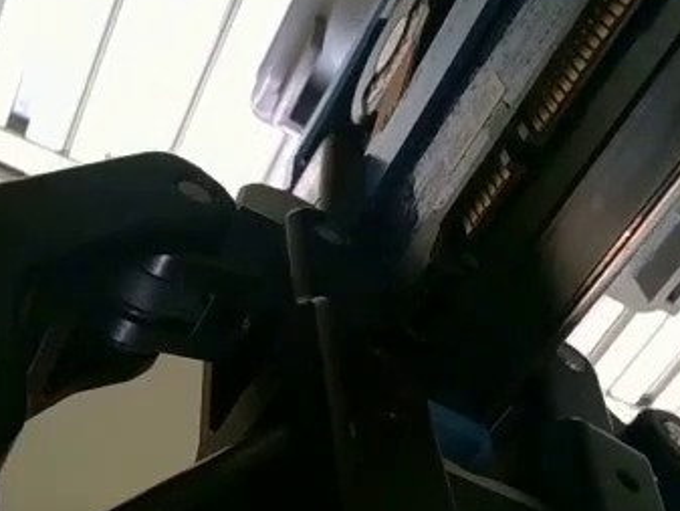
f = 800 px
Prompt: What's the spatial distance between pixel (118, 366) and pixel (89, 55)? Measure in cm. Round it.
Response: approx 25 centimetres

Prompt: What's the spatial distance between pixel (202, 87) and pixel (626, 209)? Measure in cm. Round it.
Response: approx 25 centimetres

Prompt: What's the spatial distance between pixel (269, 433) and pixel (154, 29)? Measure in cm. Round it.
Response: approx 26 centimetres

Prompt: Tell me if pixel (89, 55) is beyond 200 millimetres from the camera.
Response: yes

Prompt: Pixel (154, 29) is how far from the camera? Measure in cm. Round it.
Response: 31 centimetres, roughly.

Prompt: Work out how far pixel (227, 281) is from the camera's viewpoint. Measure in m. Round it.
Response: The camera is 0.11 metres from pixel (227, 281).

